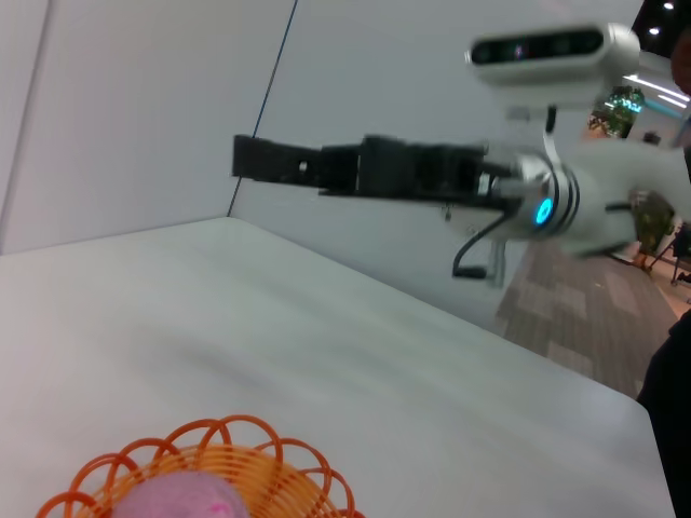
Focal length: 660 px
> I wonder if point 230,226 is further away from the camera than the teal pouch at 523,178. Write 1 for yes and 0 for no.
I can't answer that: there isn't a teal pouch in the photo.
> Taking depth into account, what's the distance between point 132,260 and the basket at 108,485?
Straight line: 368 millimetres.
